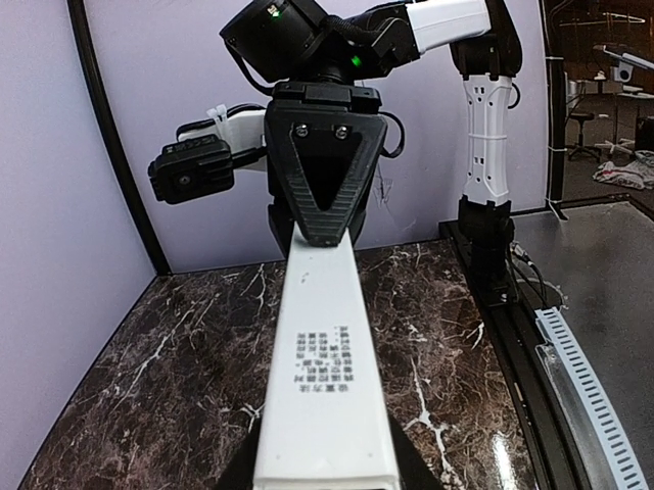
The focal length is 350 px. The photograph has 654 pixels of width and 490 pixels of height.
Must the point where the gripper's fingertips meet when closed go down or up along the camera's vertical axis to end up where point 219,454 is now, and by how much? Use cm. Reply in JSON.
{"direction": "down", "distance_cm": 20.8}

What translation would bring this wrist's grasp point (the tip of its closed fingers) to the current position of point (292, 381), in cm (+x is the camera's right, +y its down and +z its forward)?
(-0.9, -2.1, -1.1)

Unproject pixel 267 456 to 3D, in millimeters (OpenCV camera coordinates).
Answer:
(-10, 42, 61)

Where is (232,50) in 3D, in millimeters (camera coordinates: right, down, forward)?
(-67, -153, 239)

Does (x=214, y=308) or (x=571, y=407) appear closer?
(x=571, y=407)

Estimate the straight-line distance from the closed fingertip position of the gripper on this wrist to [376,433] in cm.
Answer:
3.2

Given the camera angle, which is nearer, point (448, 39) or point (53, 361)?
point (448, 39)

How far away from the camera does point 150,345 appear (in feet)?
1.94

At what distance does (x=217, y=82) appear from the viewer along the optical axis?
66.5cm

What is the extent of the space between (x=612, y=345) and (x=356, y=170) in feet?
1.57

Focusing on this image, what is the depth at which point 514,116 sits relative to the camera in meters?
0.64

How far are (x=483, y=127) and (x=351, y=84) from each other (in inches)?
10.95

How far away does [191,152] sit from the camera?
19.7cm

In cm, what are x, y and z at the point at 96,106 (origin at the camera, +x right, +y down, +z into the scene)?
(-53.2, -33.5, 67.8)

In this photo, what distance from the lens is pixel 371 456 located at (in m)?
0.06

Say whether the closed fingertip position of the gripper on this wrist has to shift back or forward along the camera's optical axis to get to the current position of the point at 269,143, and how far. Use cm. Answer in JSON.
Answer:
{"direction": "forward", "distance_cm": 8.1}

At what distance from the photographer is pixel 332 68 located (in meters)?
0.26

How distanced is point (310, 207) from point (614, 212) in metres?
0.87

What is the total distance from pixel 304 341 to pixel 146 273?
86.4 centimetres

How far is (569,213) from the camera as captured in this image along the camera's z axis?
678 mm

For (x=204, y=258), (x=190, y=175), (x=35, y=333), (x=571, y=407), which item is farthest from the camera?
(x=204, y=258)

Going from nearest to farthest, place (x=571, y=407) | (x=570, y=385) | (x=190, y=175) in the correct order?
(x=190, y=175) → (x=571, y=407) → (x=570, y=385)

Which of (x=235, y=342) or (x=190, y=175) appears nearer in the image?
(x=190, y=175)

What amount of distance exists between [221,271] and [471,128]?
0.61 m

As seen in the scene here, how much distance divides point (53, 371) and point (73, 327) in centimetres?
10.1

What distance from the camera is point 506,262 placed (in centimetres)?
55.9

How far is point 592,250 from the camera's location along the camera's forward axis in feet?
1.80
